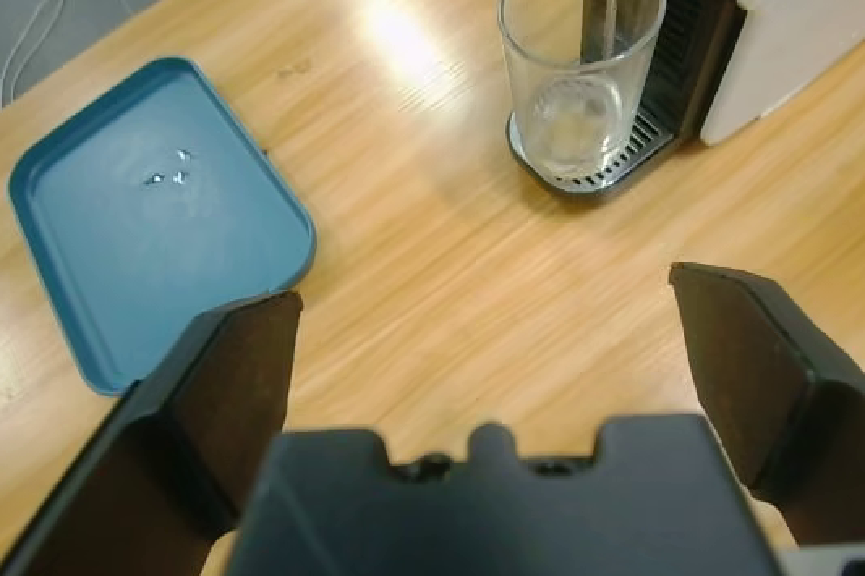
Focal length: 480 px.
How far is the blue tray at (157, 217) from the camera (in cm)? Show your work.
Real size ~ 17.2 cm
Opposite edges: (44, 284), (259, 149)
Size in pixels = sqrt((259 - 44)**2 + (284 - 149)**2) = 254 px
Depth = focal length * real size / size in pixels = 480 * 17.2 / 254 = 32.5 cm
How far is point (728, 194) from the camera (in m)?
0.287
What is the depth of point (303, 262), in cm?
30.1
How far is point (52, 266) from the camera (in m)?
0.333
